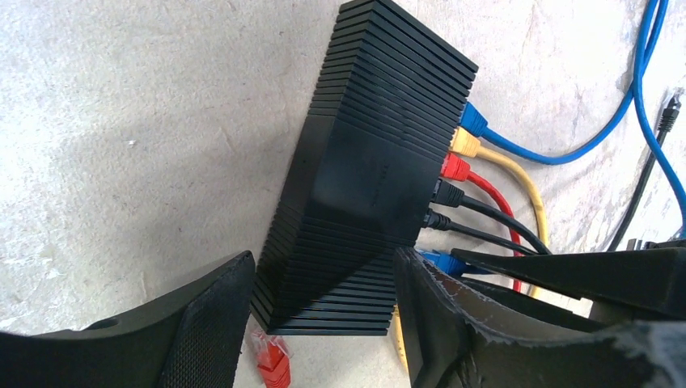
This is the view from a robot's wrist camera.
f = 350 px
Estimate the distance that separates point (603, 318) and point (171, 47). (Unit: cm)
approximately 18.9 cm
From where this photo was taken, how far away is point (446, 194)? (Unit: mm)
approximately 182 mm
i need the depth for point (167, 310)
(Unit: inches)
approximately 3.2 in
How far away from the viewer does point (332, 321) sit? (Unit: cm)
approximately 15.2 cm
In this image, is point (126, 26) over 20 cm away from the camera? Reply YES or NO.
NO
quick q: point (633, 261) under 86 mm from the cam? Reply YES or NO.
NO
